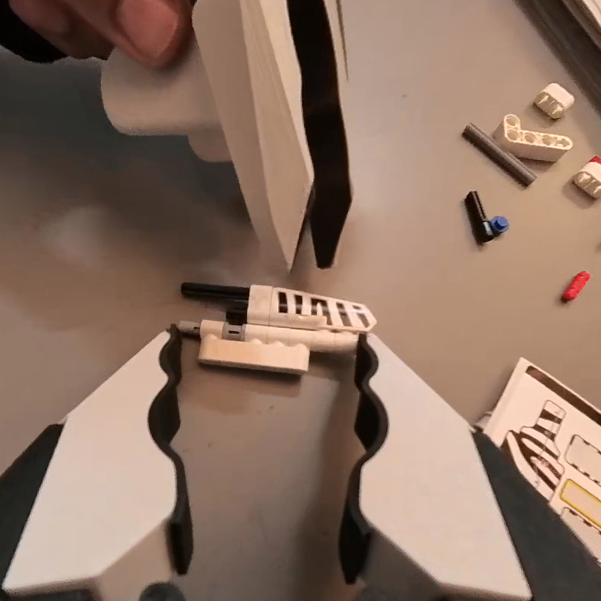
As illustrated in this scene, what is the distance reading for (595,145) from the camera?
0.23 m

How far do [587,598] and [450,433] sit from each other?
35 mm

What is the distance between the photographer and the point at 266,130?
0.358 ft

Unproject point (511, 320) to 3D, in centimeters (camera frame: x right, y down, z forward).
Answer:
(8.5, 1.1, 17.8)

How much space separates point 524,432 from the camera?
0.15 m

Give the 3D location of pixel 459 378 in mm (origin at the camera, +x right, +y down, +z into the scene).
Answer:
(61, 32, 163)

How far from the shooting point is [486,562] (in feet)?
0.20

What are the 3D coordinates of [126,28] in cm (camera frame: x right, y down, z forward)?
(-4.5, -6.7, 11.7)

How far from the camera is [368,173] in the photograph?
0.654 feet

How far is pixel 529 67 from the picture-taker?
0.796 ft

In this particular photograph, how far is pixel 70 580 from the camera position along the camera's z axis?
53mm

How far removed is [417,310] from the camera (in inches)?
6.83

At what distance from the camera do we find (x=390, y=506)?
0.227 ft
